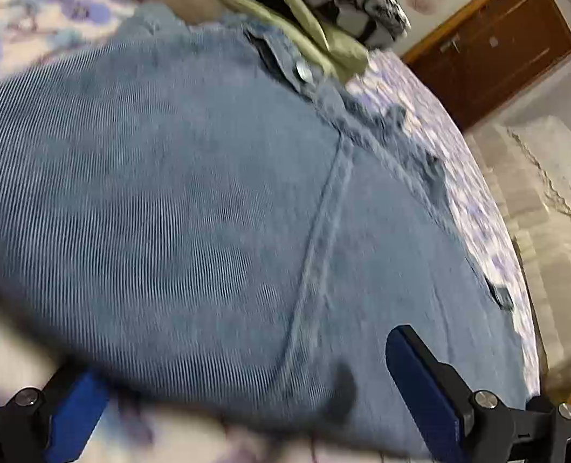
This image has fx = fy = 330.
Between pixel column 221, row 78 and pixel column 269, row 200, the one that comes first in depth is pixel column 269, row 200.
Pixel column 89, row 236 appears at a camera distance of 8.2 cm.
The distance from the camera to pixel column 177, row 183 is 11.9 cm.
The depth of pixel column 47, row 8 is 13.2 cm.
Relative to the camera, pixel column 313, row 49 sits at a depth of 24.8 cm.
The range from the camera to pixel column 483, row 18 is 190.5 cm.
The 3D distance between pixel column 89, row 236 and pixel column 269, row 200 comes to 8.6 cm.
